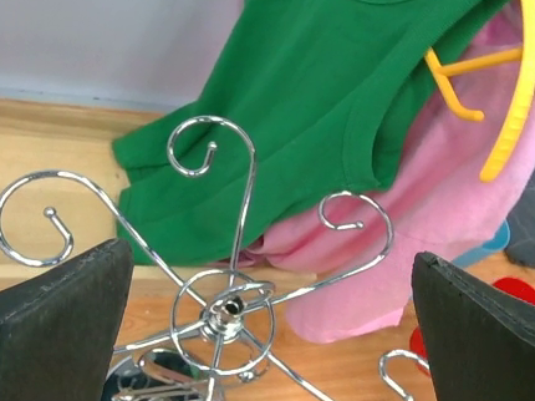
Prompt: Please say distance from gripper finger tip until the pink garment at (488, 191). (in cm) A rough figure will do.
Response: 20 centimeters

